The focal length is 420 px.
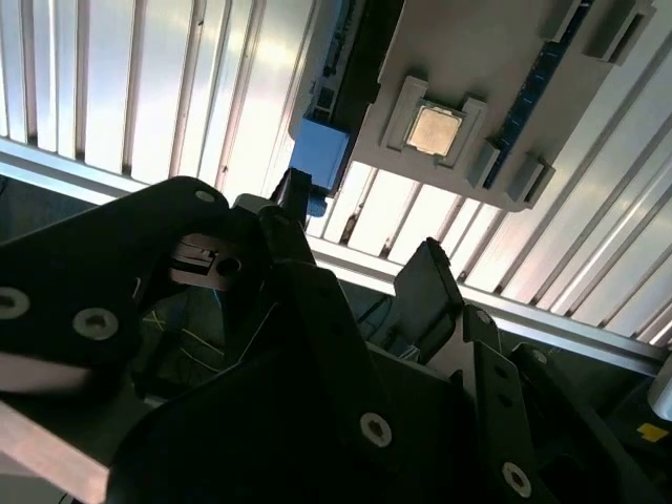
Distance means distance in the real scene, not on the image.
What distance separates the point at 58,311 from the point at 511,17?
1.042 feet

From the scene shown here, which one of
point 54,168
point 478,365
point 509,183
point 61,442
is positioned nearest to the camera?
point 61,442

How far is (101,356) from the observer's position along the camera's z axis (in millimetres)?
60

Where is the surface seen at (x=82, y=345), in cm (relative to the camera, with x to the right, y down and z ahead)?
(-3.7, 1.4, 6.0)

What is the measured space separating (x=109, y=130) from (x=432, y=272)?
0.314 m

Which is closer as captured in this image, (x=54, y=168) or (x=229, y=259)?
(x=229, y=259)

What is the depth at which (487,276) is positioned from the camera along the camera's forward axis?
1.303ft

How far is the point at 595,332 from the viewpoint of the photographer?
426mm

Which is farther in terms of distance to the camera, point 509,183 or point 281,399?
point 509,183

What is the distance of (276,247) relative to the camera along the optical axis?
10.4 centimetres

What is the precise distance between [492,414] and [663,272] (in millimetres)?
408

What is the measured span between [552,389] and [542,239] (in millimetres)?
300

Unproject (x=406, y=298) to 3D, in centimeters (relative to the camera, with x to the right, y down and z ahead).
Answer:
(2.5, 1.7, 14.6)

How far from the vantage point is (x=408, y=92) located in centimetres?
29.8

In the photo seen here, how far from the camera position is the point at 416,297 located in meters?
0.141

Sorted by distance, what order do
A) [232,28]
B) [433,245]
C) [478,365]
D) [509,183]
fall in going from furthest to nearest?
[509,183]
[232,28]
[433,245]
[478,365]

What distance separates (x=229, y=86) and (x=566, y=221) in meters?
0.305

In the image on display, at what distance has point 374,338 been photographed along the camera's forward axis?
5.101 ft

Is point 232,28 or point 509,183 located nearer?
point 232,28

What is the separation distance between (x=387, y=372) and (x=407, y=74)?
261mm

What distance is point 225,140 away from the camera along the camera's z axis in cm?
34.3

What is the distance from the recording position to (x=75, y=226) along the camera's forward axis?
7.8cm

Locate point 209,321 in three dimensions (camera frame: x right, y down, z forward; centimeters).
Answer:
(-45.1, 26.3, 149.9)
